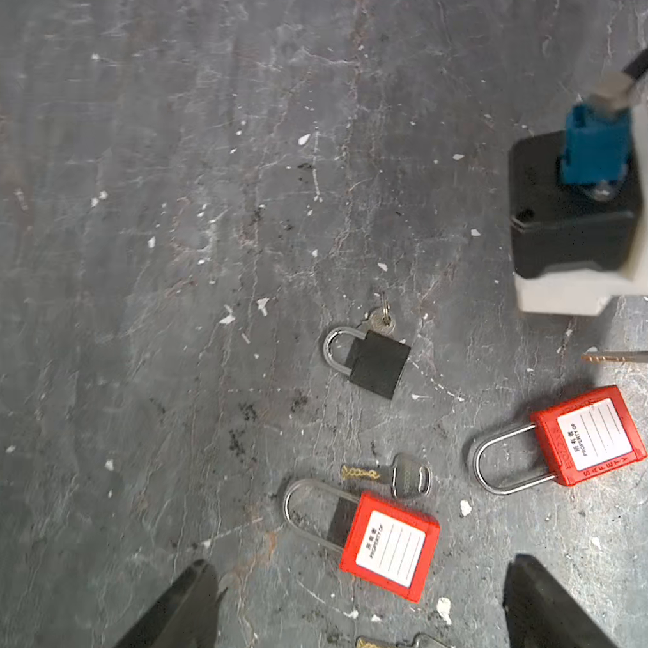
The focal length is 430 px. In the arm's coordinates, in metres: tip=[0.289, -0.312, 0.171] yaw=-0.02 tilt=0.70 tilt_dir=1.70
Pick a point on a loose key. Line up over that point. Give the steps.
Loose key: pixel (388, 477)
Spot straight below the gripper: (388, 506)
Error right in the image: about 0.000 m
Error up in the image: about 0.012 m
Image right, in the arm's axes = (cos(yaw), sin(yaw)) = (cos(-0.02), sin(-0.02)) = (1.000, -0.020)
Image up, in the arm's axes = (-sin(yaw), cos(yaw)) = (0.020, 1.000)
Move = error right * image right + error up * image up = 0.000 * (1.000, -0.020) + 0.012 * (0.020, 1.000) = (0.000, 0.012) m
New position = tip + move = (0.289, -0.312) + (0.000, 0.012) = (0.289, -0.300) m
Length of the move = sqrt(0.000^2 + 0.012^2) = 0.012 m
Already lined up (within 0.02 m)? 0.012 < 0.02, so yes
